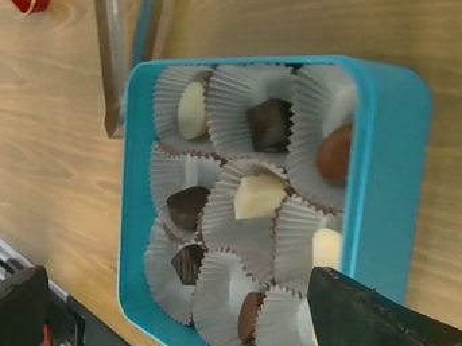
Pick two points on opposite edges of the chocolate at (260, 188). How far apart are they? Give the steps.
Physical span ≈ 2.7 cm
Edge pixels: (259, 173), (263, 217)
Apparent span = √((263 - 259)² + (217 - 173)²) = 44 px
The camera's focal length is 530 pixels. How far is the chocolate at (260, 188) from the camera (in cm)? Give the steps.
Distance from the camera = focal length · physical span / apparent span = 530 · 2.7 / 44 = 32.5 cm
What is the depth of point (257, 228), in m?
0.33
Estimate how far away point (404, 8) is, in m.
0.26
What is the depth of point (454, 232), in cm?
25.3
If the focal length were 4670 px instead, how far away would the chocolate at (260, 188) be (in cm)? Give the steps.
Distance from the camera = focal length · physical span / apparent span = 4670 · 2.7 / 44 = 286.6 cm
